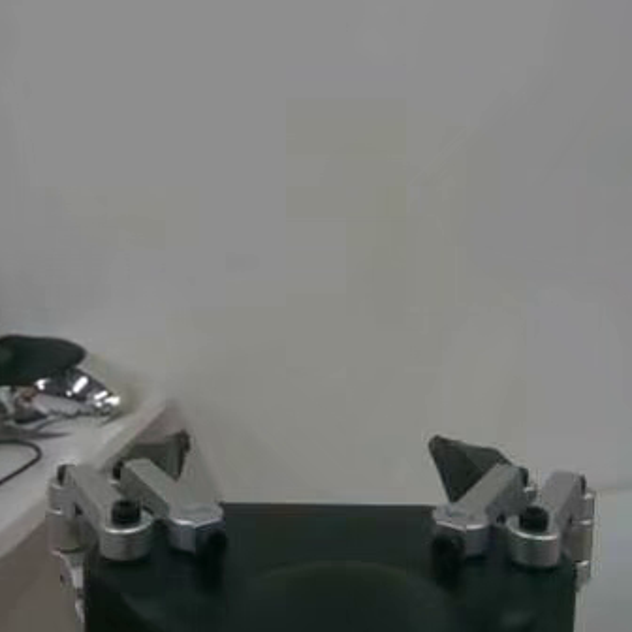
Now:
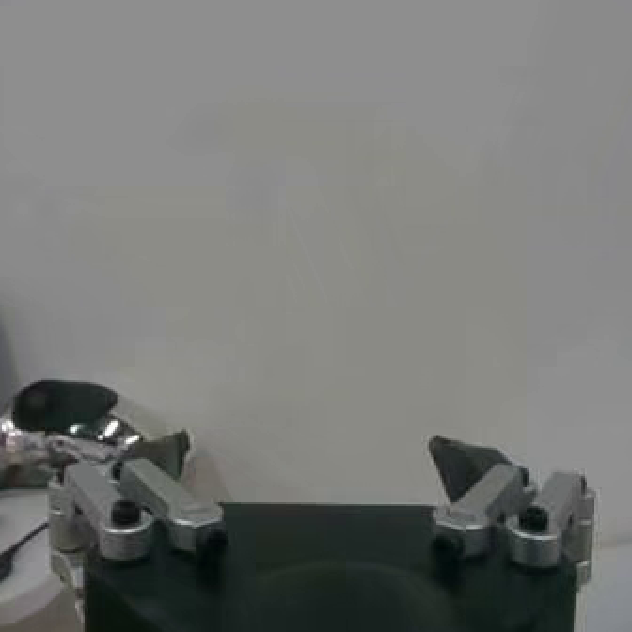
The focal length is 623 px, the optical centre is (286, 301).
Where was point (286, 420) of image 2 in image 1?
[257, 376]
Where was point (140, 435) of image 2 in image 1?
[108, 391]
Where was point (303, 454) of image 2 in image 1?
[274, 410]
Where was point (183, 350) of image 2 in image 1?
[152, 306]
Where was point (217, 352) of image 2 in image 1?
[187, 307]
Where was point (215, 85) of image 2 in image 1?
[184, 31]
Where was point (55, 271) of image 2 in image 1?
[20, 225]
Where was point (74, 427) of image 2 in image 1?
[40, 383]
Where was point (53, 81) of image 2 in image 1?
[15, 25]
